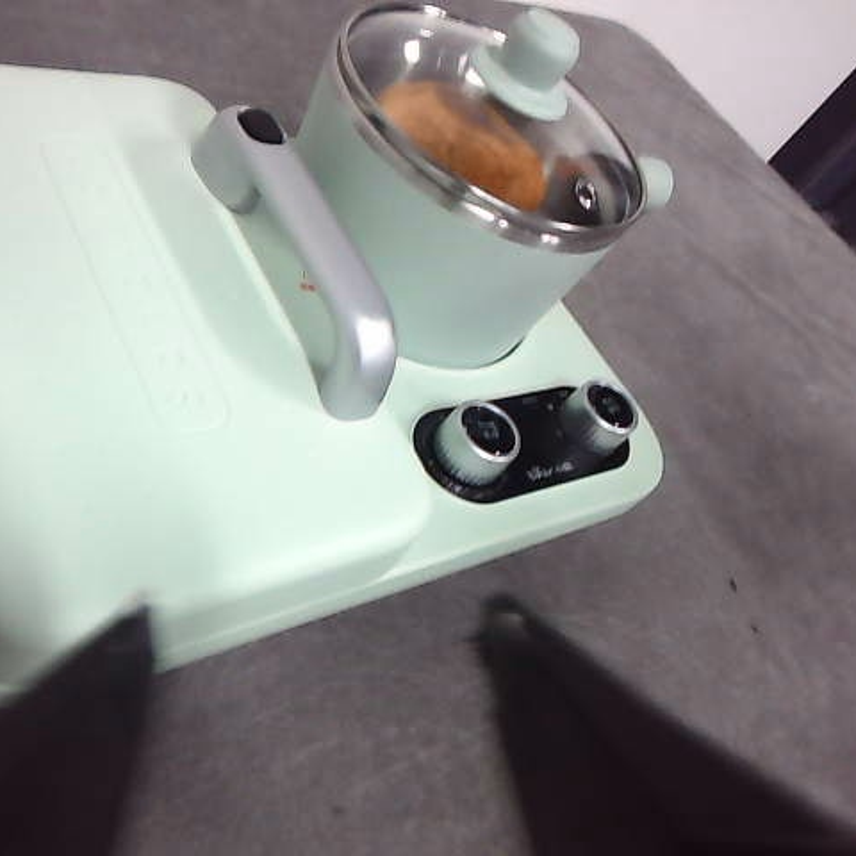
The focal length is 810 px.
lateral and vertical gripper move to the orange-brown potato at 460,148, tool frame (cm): 6.2 to the right, 6.1 up
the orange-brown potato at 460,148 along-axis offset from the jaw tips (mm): 288
